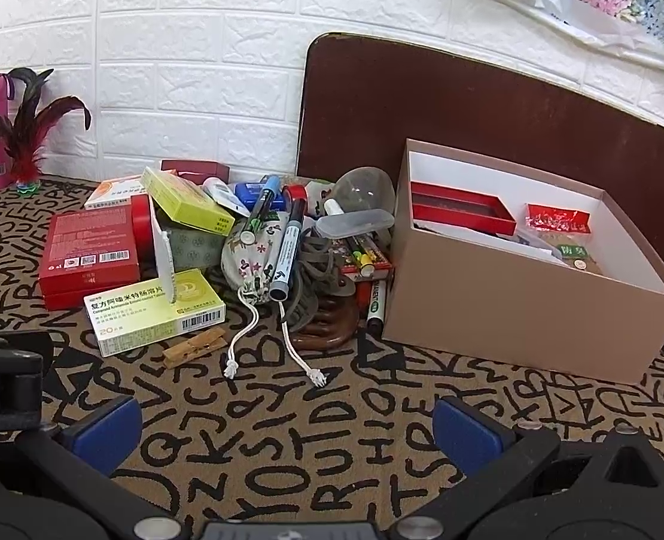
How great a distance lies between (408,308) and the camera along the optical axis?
0.384 m

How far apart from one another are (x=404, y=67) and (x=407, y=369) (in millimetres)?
364

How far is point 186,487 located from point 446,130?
0.498 metres

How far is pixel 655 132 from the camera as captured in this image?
49.5 centimetres

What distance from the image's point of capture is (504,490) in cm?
6.6

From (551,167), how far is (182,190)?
47.1cm

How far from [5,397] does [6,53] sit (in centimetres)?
75.6

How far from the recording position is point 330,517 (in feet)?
0.826

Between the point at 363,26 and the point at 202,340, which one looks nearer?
the point at 202,340

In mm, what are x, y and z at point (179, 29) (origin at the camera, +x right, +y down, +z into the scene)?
(-199, -330, 520)

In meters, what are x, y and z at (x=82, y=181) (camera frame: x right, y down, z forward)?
(-0.391, -0.145, 0.620)

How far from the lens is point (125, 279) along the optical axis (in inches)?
15.29

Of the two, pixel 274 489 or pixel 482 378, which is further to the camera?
pixel 482 378

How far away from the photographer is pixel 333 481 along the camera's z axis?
10.91 inches

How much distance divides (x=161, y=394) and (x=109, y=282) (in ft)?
0.436

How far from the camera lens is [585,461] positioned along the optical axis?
0.245 ft

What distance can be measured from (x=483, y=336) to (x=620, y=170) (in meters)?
0.372

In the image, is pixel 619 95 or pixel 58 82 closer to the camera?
pixel 619 95

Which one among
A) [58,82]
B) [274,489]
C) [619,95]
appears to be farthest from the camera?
[58,82]

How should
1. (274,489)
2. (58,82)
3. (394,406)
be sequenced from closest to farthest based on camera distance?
(274,489) → (394,406) → (58,82)

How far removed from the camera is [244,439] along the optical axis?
0.978 feet

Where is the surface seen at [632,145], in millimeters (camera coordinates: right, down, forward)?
(427, -179, 511)

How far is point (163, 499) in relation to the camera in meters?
0.243
